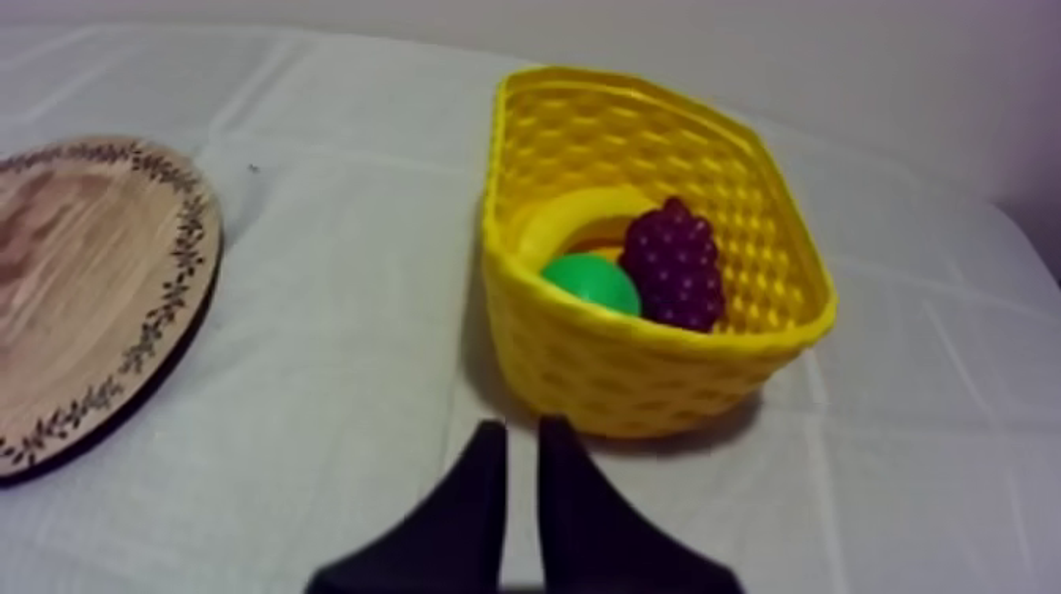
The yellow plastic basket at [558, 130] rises 10.5 cm from the tabletop.
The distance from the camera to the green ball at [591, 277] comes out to 33.1 cm.
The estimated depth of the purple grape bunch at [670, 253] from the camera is 36.4 cm.
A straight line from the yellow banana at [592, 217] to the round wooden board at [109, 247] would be 32.1 cm long.
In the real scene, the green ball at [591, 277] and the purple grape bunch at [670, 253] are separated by 6.2 cm, point to point.
